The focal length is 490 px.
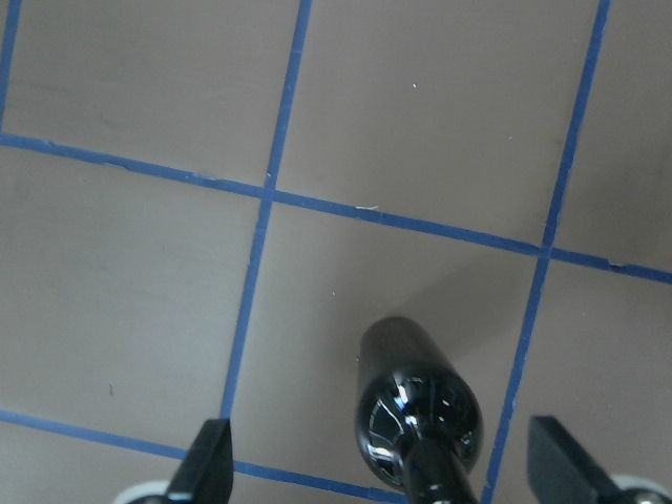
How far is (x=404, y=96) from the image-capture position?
1.337 feet

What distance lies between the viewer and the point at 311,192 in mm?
414

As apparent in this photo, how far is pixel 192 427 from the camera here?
1.406ft

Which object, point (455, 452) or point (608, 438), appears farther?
point (608, 438)

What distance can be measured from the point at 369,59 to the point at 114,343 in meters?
0.328

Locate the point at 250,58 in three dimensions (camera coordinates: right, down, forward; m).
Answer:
(-0.076, -0.162, 0.408)

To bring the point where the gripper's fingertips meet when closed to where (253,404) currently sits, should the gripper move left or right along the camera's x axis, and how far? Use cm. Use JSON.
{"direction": "left", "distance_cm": 8.8}

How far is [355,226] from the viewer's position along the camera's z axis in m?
0.415

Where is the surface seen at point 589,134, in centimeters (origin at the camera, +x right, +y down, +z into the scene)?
(20.9, -9.7, 40.6)

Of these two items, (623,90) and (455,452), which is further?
(623,90)

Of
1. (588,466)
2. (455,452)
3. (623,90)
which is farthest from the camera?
(623,90)

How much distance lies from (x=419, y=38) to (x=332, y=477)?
1.264 feet

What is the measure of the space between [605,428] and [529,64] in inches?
12.58

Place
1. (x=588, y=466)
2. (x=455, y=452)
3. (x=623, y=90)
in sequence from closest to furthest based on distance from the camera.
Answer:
(x=588, y=466) < (x=455, y=452) < (x=623, y=90)

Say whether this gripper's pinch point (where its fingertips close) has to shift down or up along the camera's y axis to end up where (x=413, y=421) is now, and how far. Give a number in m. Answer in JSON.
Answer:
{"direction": "down", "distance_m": 0.029}

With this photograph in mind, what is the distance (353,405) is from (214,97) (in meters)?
0.291

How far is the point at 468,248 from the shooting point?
0.414 metres

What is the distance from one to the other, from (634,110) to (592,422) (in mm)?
269

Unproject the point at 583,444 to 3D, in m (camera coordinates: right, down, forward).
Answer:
(0.212, 0.169, 0.423)

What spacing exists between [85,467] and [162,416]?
86 millimetres

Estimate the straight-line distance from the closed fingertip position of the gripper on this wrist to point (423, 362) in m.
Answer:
0.122

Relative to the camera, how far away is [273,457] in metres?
0.429

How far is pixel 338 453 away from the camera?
16.84 inches

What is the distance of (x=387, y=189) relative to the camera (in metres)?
0.413

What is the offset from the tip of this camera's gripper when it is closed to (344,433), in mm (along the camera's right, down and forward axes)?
(-8, 102, 266)

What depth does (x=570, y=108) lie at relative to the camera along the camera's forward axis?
405 mm
